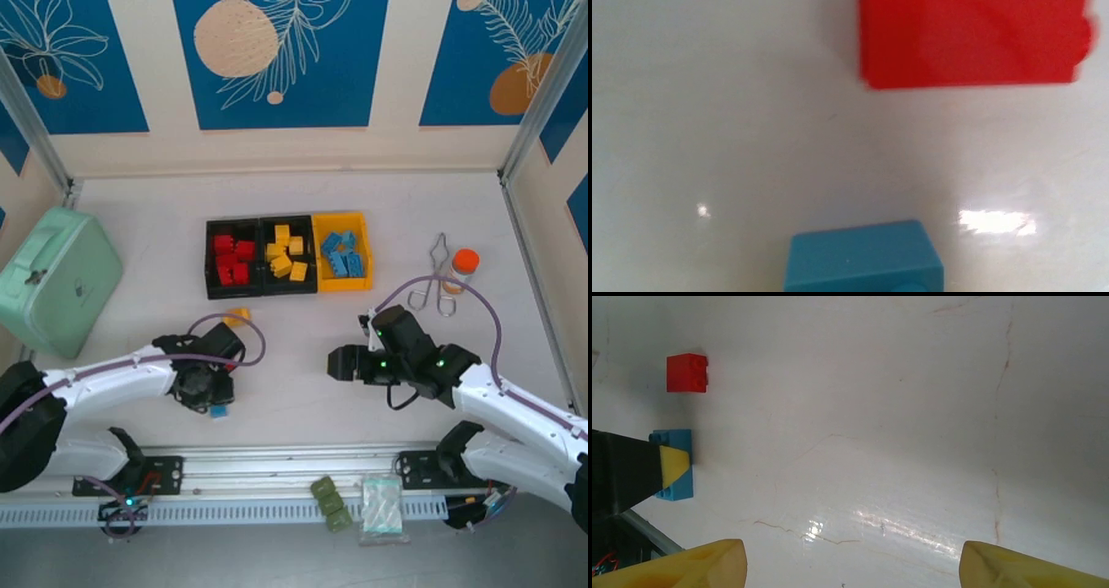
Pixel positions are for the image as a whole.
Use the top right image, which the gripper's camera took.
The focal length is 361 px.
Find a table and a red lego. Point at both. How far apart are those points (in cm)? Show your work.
Table: at (713, 152), depth: about 7.7 cm
Red lego: at (973, 24), depth: about 5.9 cm
Offset in the image plane: about 5.4 cm
Depth offset = 7.7 - 5.9 = 1.8 cm
Distance = sqrt(offset in the image plane^2 + depth offset^2) = sqrt(5.4^2 + 1.8^2) = 5.7 cm
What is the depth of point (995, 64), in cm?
6.2
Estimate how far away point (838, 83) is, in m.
0.075
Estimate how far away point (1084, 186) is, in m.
0.090
